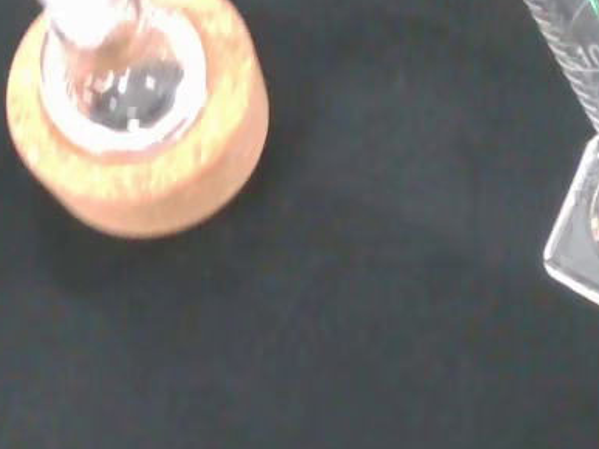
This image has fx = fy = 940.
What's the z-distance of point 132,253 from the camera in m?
0.303

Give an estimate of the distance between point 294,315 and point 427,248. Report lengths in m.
0.046

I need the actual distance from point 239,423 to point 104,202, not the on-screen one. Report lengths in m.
0.078

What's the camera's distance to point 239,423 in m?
0.280

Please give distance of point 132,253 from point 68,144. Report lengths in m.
0.042

